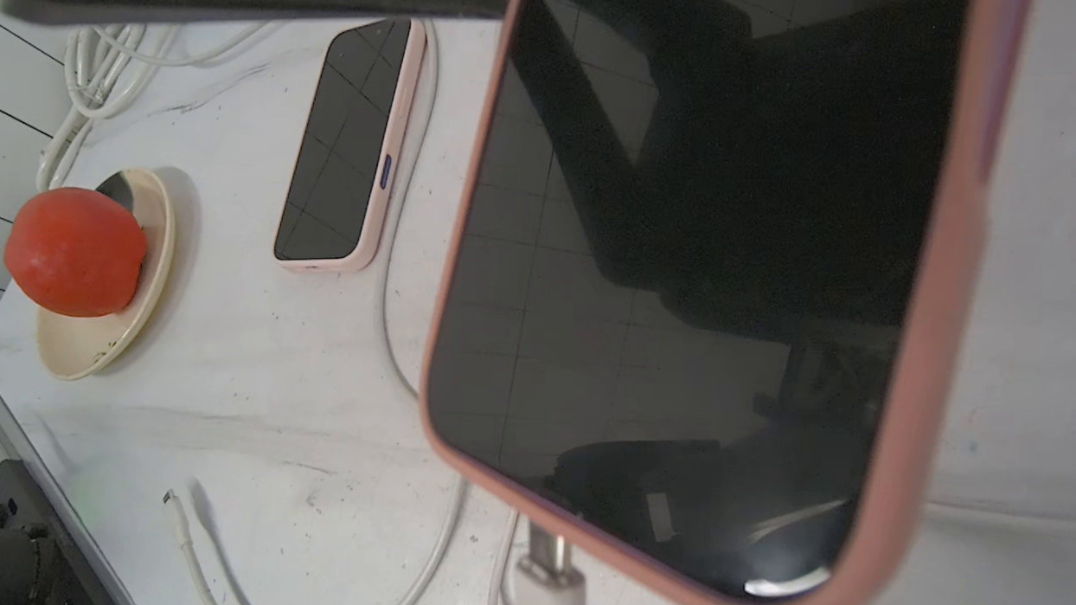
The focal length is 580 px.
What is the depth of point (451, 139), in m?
0.318
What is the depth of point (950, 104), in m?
0.060
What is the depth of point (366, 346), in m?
0.306
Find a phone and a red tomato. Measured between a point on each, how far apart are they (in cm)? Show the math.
Phone: pixel (714, 260), depth ≈ 7.8 cm
Red tomato: pixel (73, 254), depth ≈ 37.1 cm
Offset in the image plane ≈ 32.9 cm
Depth offset = 37.1 - 7.8 = 29.3 cm
Total distance = √(offset in the image plane² + depth offset²) = √(32.9² + 29.3²) = 44.1 cm
